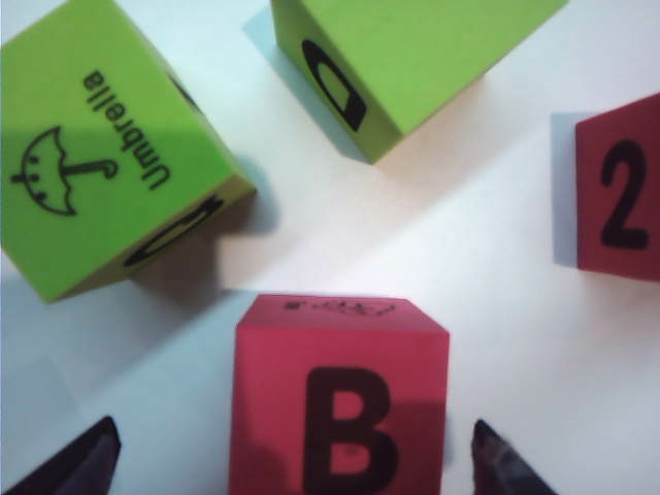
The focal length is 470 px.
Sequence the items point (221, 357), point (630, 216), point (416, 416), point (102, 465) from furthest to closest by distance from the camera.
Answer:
point (221, 357), point (630, 216), point (416, 416), point (102, 465)

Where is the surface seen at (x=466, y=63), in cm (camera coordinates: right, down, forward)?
(2.9, -4.2, 10.7)

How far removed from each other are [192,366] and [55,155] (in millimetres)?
82

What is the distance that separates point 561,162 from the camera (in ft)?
0.530

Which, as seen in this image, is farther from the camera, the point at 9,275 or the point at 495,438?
the point at 9,275

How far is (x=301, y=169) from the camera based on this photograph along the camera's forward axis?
156 millimetres

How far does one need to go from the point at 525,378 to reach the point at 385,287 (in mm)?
59

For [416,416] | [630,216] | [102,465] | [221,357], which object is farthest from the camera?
[221,357]

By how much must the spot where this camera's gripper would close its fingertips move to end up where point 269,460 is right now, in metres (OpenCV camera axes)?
(-0.007, 0.011, 0.014)

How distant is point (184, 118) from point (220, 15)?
0.066 meters

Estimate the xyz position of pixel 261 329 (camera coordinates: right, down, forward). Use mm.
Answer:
(-18, 19, 108)

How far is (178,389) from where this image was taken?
15.7cm

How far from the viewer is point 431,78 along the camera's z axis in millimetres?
106

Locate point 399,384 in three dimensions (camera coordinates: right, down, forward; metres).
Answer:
(0.014, 0.032, 0.111)

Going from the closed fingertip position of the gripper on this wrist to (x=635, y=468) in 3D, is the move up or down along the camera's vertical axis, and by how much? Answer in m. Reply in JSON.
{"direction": "down", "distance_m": 0.042}

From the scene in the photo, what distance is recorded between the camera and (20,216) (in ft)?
0.338

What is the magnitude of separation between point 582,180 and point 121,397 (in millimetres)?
170

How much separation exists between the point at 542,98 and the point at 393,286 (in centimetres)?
8.2

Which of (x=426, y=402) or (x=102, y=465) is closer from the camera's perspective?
(x=102, y=465)

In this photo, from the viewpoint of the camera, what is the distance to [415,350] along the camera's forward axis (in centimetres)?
11.0

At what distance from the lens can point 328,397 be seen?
0.109 m

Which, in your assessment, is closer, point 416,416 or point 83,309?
point 416,416

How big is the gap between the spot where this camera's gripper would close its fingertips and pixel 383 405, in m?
0.025

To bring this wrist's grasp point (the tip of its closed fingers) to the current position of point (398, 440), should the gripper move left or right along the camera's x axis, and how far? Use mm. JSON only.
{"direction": "right", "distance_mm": 23}

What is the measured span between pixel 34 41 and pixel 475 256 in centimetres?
13.6

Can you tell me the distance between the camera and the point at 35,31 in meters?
0.101

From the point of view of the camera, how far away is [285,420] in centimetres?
10.9
